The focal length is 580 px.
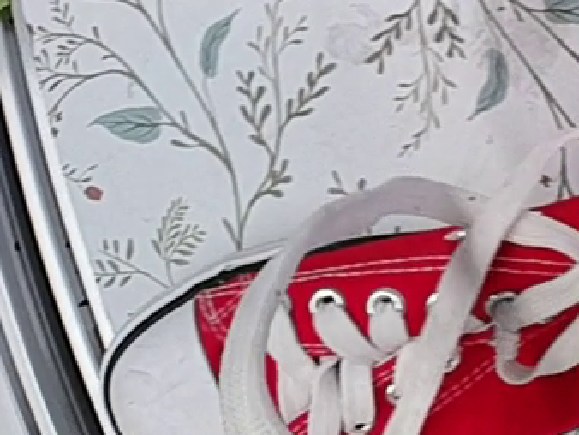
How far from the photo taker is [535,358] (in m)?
0.140

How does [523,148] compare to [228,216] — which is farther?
[228,216]

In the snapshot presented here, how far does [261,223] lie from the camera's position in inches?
8.30

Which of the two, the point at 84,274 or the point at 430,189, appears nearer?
the point at 430,189

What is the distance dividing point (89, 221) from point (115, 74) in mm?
61

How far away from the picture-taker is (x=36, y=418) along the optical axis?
0.775ft

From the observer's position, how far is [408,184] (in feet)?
0.625

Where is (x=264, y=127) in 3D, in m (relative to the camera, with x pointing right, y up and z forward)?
(-0.009, 0.033, 0.211)

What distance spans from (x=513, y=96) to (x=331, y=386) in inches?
4.49

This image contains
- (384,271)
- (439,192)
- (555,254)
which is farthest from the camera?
(439,192)

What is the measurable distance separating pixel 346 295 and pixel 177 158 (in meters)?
0.098

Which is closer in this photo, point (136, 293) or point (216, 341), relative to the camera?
point (216, 341)

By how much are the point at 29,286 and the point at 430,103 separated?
18.6 centimetres

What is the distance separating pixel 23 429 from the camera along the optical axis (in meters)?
0.238

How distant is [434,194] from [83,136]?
0.142m

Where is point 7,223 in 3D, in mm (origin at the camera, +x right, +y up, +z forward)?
(-129, -4, 247)

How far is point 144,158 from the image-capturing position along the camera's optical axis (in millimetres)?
223

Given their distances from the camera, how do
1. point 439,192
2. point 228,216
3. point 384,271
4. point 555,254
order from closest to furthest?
point 555,254 < point 384,271 < point 439,192 < point 228,216

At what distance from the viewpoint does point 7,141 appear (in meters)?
0.254

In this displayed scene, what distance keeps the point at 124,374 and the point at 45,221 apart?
0.103 meters

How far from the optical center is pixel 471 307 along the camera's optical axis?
0.134m

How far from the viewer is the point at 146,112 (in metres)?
0.223

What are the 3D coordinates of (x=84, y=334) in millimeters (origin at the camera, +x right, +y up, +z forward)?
(-89, -51, 240)
